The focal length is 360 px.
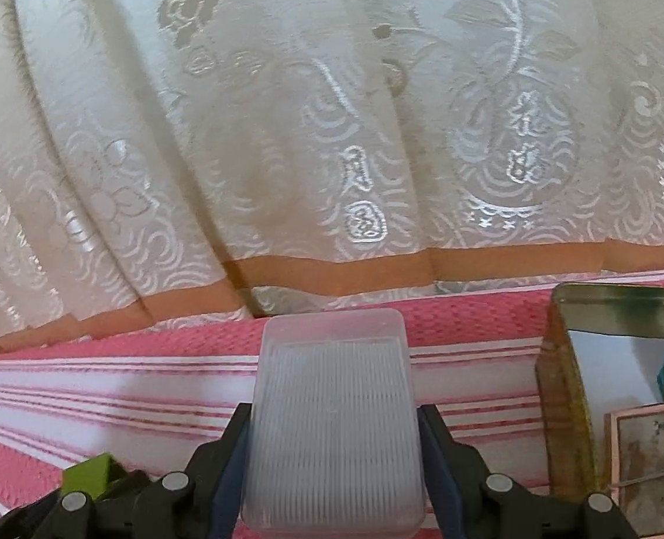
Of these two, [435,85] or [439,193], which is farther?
[439,193]

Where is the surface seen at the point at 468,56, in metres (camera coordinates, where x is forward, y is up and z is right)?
(0.184, 0.136, 0.083)

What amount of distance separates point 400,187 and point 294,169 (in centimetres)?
7.0

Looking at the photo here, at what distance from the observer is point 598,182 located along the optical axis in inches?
8.19

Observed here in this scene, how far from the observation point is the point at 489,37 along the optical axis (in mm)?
173

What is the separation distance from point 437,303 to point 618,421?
158 mm

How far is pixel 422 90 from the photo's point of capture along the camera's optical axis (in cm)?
20.7

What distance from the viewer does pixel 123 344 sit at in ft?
0.96

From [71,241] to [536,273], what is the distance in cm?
38.5

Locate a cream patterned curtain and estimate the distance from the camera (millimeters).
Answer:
(331,121), 203 millimeters

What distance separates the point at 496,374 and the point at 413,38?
0.21 m

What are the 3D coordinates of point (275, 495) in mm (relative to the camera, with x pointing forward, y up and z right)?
(83, -61, -16)

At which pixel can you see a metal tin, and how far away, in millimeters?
(559, 384), 130 millimeters

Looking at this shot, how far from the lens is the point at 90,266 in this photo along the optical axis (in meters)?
0.26

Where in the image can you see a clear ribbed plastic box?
[334, 431]

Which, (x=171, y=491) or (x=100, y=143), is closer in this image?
(x=171, y=491)

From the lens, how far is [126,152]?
0.21 meters

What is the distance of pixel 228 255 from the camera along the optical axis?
286 mm

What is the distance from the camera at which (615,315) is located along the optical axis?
0.17 meters

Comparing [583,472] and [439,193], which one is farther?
[439,193]
